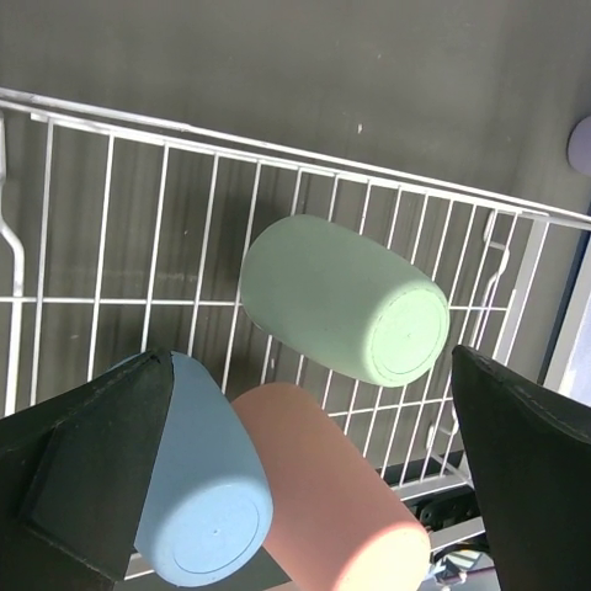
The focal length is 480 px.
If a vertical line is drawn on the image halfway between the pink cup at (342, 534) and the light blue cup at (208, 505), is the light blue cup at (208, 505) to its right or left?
Left.
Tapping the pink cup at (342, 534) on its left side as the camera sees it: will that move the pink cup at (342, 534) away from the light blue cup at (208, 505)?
Yes.
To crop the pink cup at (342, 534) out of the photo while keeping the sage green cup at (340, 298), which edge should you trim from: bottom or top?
Bottom.
